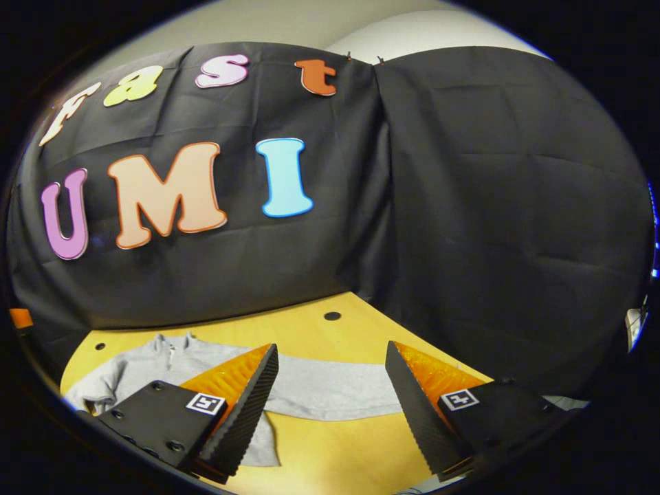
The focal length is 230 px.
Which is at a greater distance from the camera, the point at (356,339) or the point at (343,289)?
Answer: point at (343,289)
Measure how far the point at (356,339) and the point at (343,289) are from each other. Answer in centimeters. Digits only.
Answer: 30.6
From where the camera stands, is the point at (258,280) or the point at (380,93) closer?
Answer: point at (258,280)
